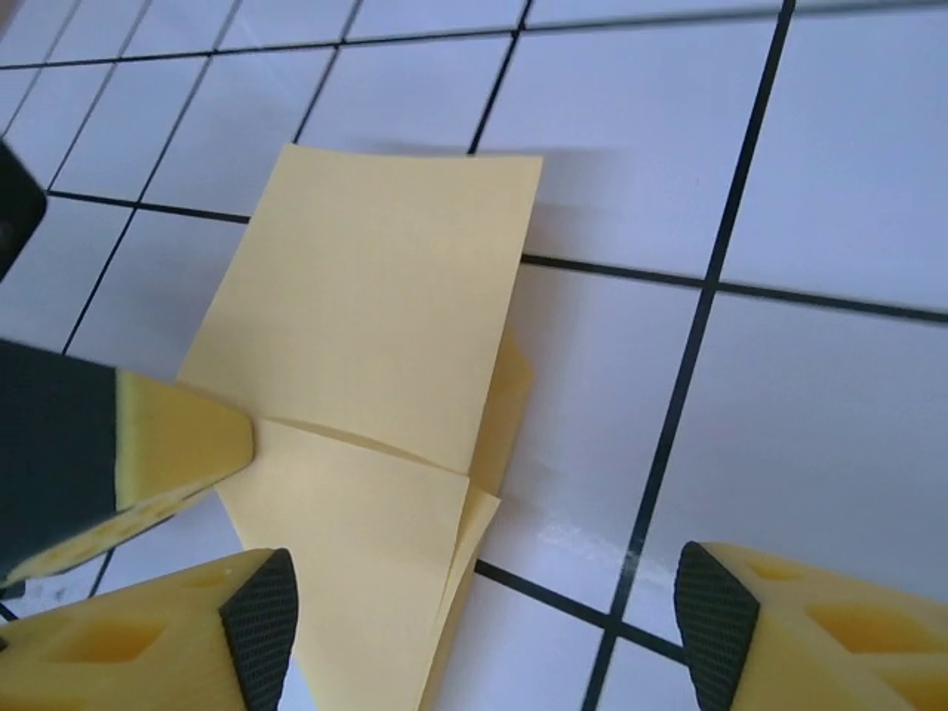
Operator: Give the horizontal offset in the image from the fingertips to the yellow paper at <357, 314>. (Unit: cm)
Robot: 3.8 centimetres to the left.
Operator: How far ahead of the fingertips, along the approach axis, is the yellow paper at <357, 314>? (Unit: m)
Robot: 0.101 metres.
